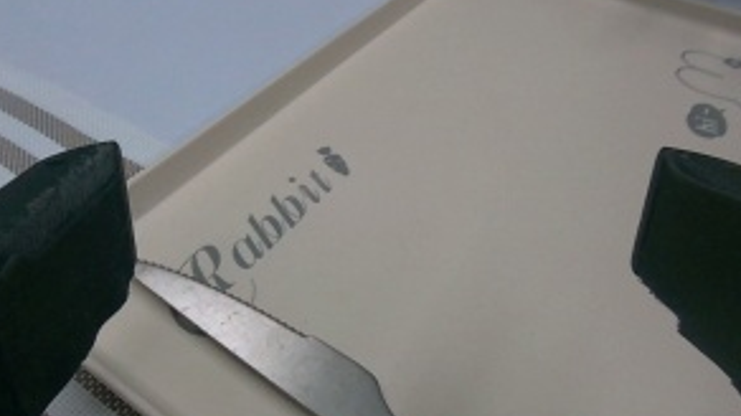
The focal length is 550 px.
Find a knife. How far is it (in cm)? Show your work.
Pixel: (315, 374)
Opposite edges: (297, 401), (335, 350)
Size in the image = √((335 - 297)² + (401 - 350)²) = 64 px
Physical size ≈ 1.9 cm
Distance from the camera = focal length · physical size / size in the image = 550 · 1.9 / 64 = 16.3 cm
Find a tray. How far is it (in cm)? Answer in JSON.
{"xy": [516, 140], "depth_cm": 25.2}
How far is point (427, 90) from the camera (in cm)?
27.7
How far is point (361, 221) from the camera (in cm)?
21.0
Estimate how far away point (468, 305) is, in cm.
18.5
